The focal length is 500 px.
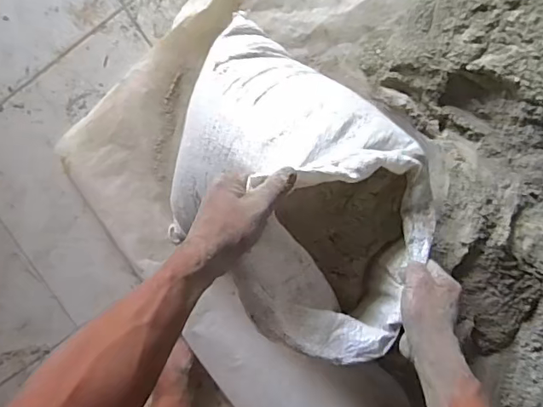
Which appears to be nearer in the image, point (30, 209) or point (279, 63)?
point (279, 63)

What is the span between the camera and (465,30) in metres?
0.76

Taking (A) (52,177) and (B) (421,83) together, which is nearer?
(B) (421,83)

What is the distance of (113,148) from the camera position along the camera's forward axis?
84.1 centimetres

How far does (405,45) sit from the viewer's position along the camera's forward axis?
779mm

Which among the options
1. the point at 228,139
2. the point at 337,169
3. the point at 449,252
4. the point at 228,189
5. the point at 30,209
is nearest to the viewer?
the point at 228,189

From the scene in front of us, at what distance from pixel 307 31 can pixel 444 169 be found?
0.31 m

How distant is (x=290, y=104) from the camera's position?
2.295ft

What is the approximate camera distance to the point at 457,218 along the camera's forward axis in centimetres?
78.5

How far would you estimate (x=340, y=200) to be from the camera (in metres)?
0.67

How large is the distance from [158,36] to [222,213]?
0.48m

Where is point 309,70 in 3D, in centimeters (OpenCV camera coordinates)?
(5.7, -20.2, 76.1)

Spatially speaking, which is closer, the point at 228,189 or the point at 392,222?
the point at 228,189

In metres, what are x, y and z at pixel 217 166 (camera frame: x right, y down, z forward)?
(-0.078, -0.054, 0.733)

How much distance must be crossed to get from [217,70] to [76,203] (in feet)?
1.10

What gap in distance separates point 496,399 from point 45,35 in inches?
38.15

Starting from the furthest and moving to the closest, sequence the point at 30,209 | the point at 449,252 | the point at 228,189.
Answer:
1. the point at 30,209
2. the point at 449,252
3. the point at 228,189

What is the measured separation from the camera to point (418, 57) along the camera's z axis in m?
0.77

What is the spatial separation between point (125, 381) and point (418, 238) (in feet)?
1.25

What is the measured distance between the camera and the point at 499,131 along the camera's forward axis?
0.79 meters

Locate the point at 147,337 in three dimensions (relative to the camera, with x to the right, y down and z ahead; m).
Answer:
(-0.094, 0.102, 0.382)

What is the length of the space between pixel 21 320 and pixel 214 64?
558 mm

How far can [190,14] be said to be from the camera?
80.8 cm
